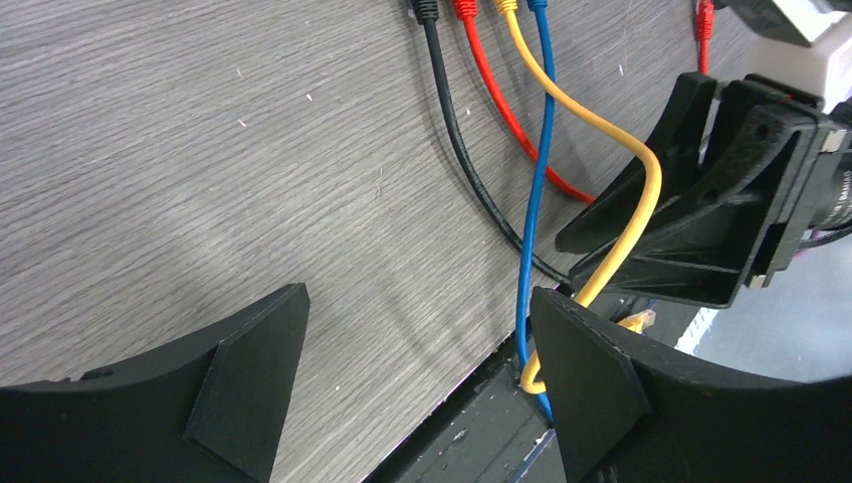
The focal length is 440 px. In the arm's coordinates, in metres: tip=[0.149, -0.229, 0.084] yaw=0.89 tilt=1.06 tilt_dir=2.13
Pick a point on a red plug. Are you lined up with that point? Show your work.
Red plug: pixel (705, 52)
Going straight down, the gripper lands at: (342, 292)
Offset right in the picture ≈ 0.339 m
Offset up in the picture ≈ 0.214 m
Picture right, in the arm's axes = (cos(yaw), sin(yaw)) = (cos(0.89), sin(0.89)) = (0.629, 0.777)
Picture up, in the arm's axes = (-sin(yaw), cos(yaw)) = (-0.777, 0.629)
Move = offset right · picture right + offset up · picture up = 0.339 · (0.629, 0.777) + 0.214 · (-0.777, 0.629) = (0.047, 0.398) m
New position = tip + move = (0.149, -0.229) + (0.047, 0.398) = (0.196, 0.169) m
Length of the move = √(0.047² + 0.398²) = 0.401 m
Lined up (within 0.02 m)? 0.401 ≥ 0.02, so no
